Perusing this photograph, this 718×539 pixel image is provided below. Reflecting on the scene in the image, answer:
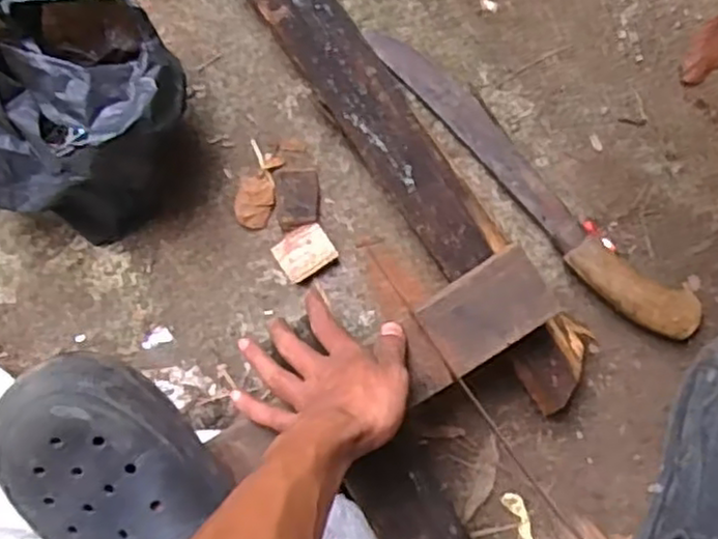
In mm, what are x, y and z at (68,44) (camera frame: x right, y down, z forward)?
(-239, -185, 605)

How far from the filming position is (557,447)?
2.084 feet

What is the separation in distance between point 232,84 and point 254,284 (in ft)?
0.570

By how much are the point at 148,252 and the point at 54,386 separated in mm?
212

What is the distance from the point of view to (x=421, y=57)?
633 millimetres

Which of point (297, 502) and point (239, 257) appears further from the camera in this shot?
point (239, 257)

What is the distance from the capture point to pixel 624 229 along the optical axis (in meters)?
0.633

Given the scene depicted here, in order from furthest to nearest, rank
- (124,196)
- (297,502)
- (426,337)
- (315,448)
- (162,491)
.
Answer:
(124,196) → (426,337) → (162,491) → (315,448) → (297,502)

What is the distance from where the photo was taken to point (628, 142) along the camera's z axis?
62.9cm

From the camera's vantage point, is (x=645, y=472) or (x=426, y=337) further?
(x=645, y=472)

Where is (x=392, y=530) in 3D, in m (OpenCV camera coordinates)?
(0.025, 0.200, 0.578)

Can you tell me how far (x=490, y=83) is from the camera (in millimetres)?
634

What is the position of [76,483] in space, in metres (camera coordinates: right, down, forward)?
(-0.173, 0.130, 0.454)

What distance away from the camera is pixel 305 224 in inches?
24.68

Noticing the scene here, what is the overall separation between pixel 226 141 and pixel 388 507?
1.079 ft

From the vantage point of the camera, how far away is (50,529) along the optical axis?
1.540 feet

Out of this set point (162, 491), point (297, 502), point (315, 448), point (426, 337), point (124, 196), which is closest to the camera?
point (297, 502)

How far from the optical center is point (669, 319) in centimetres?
60.3

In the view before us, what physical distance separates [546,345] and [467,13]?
0.287m

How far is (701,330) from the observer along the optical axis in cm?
62.5

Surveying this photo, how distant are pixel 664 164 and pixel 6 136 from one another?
52.1cm

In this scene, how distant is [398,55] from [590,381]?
1.050 feet

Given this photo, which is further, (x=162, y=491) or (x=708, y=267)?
(x=708, y=267)
